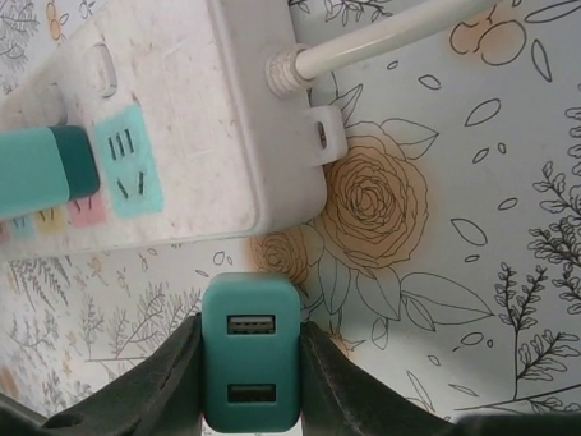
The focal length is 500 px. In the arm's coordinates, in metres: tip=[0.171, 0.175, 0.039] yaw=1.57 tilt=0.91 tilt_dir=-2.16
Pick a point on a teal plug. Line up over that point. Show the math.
Teal plug: pixel (250, 376)
Spot straight below the gripper: (316, 300)
Error right in the picture ≈ 0.015 m, ignoring height (the point only appears left of the landing spot because of the viewpoint)
Error up in the picture ≈ -0.002 m
Picture right, in the arm's axes = (cos(yaw), sin(yaw)) = (cos(1.57), sin(1.57)) = (0.001, 1.000)
Picture up, in the arm's axes = (-sin(yaw), cos(yaw)) = (-1.000, 0.001)
Move = error right × picture right + error up × picture up = 0.015 × (0.001, 1.000) + (-0.002) × (-1.000, 0.001) = (0.002, 0.015) m
Goal = tip + move = (0.171, 0.175) + (0.002, 0.015) = (0.173, 0.190) m
Length of the move = √(0.002² + 0.015²) = 0.015 m
Already lined up (within 0.02 m)? 0.015 < 0.02, so yes
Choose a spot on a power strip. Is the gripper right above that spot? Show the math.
Power strip: pixel (194, 115)
Spot straight below the gripper: (316, 300)
Error right in the picture ≈ -0.019 m
Error up in the picture ≈ 0.060 m
Picture right, in the arm's axes = (cos(yaw), sin(yaw)) = (cos(1.57), sin(1.57)) = (0.001, 1.000)
Picture up, in the arm's axes = (-sin(yaw), cos(yaw)) = (-1.000, 0.001)
Move = error right × picture right + error up × picture up = -0.019 × (0.001, 1.000) + 0.060 × (-1.000, 0.001) = (-0.060, -0.019) m
Goal = tip + move = (0.171, 0.175) + (-0.060, -0.019) = (0.111, 0.156) m
Length of the move = √((-0.060)² + (-0.019)²) = 0.063 m
Lined up (within 0.02 m)? 0.063 ≥ 0.02, so no
